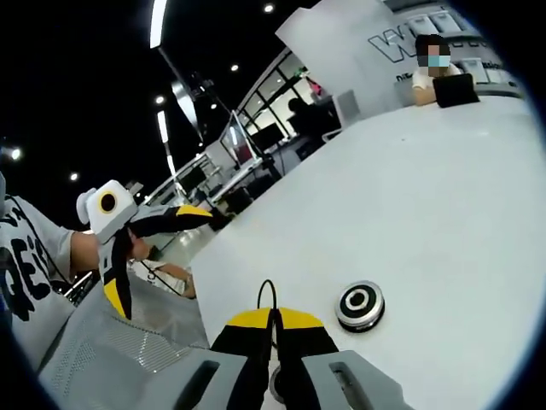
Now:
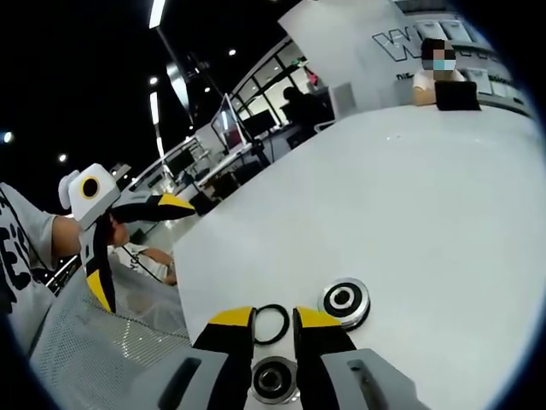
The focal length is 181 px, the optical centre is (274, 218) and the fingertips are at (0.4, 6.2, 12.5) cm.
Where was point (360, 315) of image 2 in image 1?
[375, 316]
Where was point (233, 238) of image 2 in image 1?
[250, 249]
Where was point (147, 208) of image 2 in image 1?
[165, 220]
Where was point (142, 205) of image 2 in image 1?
[160, 217]
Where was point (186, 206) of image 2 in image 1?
[205, 214]
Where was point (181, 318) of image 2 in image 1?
[201, 330]
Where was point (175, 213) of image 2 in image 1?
[194, 223]
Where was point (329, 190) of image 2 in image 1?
[340, 198]
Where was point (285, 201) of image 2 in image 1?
[298, 211]
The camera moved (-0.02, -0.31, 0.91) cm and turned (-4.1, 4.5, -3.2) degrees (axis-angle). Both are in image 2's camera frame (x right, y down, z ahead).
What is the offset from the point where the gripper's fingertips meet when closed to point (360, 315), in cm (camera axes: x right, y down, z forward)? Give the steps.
In image 1: (375, 316)
Lens distortion: too large to triangulate
Estimated depth ≈ 10.9 cm
Right of the camera ≈ 6.3 cm
Down from the camera ≈ 7.2 cm
From the fingertips = (right, down, depth) − fingertips = (6.3, 7.2, 10.9) − (0.4, 6.2, 12.5) = (5.9, 1.0, -1.6) cm
Is that point where the fingertips would close? no
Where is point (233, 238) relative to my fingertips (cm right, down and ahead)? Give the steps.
In image 1: (250, 249)
Lens distortion: small
Without the rotation = (250, 249) rotated by (4.1, -4.5, 3.2) degrees = (234, 234)
Parallax in y = 234 − 238 = -4 px, too small to triangulate
Estimated depth ≈ 35.1 cm
Right of the camera ≈ -8.3 cm
Down from the camera ≈ 4.1 cm
From the fingertips = (right, down, depth) − fingertips = (-8.3, 4.1, 35.1) − (0.4, 6.2, 12.5) = (-8.7, -2.1, 22.6) cm
Is that point where the fingertips would close? no
